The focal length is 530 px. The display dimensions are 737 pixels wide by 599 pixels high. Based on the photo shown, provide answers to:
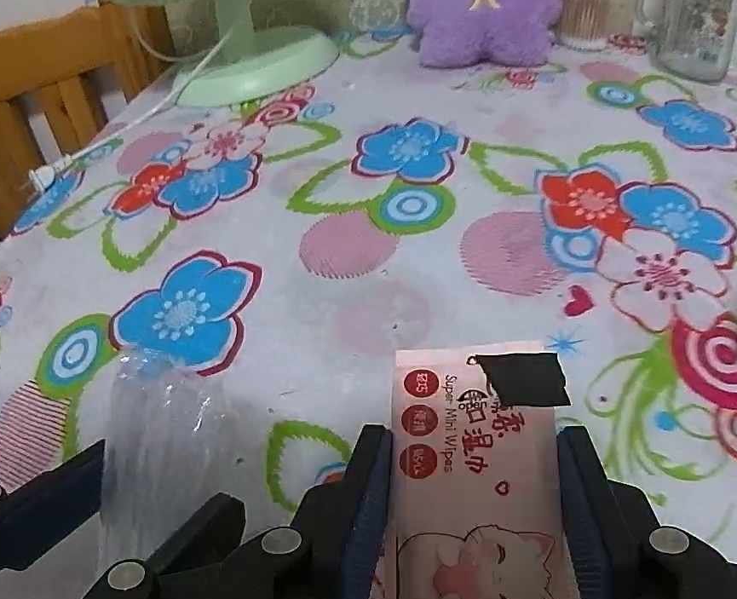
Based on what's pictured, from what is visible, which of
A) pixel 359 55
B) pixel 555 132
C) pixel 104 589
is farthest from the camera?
pixel 359 55

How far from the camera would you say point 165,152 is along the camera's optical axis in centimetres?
39.0

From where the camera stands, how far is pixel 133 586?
6.9 centimetres

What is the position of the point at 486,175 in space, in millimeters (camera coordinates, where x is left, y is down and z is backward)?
(-68, -74, -301)

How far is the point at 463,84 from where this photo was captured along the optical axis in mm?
405

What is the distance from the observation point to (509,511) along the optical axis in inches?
4.07

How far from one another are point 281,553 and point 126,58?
0.652 meters

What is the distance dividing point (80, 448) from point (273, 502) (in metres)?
0.102

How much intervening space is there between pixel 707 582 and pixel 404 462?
0.072 metres

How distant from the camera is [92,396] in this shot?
228mm

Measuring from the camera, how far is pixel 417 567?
0.102 m

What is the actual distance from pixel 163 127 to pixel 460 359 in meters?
0.403

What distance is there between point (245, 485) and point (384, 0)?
1.737 ft

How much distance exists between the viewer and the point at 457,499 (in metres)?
0.108

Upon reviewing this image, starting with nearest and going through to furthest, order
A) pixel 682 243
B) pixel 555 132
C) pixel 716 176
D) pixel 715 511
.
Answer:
pixel 715 511, pixel 682 243, pixel 716 176, pixel 555 132

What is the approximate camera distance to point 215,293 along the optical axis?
0.861ft

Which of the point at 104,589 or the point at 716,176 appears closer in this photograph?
the point at 104,589

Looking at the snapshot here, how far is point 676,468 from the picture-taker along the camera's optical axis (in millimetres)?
161

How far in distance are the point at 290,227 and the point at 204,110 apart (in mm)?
226

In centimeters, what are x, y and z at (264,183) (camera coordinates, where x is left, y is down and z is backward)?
(6.9, -7.4, -33.2)

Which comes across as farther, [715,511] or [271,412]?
[271,412]

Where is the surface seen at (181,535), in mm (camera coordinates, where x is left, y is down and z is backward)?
(45, 53, -108)
